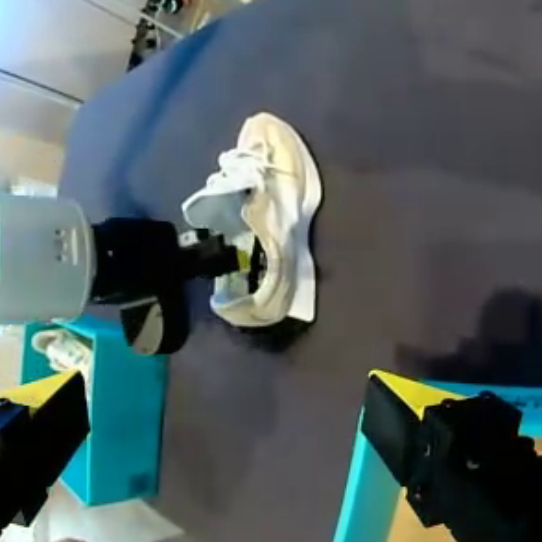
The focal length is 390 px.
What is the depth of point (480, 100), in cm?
35.4
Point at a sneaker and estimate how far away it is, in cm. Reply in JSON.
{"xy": [260, 201], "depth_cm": 42.4}
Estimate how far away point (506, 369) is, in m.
0.288
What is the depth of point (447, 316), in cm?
34.5
